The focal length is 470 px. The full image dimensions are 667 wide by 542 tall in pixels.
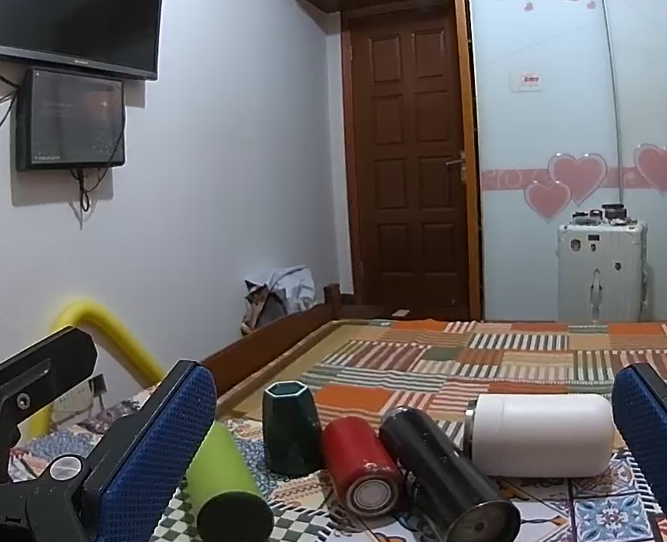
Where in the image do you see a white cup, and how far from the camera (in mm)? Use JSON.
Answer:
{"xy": [545, 434], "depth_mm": 378}

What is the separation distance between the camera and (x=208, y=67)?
193.4 centimetres

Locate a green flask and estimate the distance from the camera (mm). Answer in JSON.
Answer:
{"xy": [225, 495], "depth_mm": 342}

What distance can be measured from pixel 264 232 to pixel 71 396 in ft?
4.462

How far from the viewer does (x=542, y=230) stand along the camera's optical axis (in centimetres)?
213.0

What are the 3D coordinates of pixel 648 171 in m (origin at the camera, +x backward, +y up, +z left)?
(-1.833, 0.455, -1.457)

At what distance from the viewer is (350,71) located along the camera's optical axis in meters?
3.005

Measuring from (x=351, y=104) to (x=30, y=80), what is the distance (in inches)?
89.76

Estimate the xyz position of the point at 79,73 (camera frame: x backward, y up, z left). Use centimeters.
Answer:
(-124.4, 58.7, 82.2)

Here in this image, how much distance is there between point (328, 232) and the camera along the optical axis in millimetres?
3148

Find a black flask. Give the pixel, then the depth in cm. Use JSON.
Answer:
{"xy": [449, 487], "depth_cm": 33.3}

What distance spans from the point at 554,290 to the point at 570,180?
21.69 inches

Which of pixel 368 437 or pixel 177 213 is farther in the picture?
pixel 177 213

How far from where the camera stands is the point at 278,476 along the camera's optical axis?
0.478 meters

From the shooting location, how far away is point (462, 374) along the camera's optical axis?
1.138 metres

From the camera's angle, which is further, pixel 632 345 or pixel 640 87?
pixel 640 87

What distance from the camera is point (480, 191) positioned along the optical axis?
7.310 ft

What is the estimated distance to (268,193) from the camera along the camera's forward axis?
2469mm

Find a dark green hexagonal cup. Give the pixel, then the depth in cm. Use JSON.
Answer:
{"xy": [290, 427], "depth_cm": 47.8}

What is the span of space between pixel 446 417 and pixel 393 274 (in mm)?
2237

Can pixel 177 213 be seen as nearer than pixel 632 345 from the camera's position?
No

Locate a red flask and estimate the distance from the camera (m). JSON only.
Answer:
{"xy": [362, 464], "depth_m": 0.390}
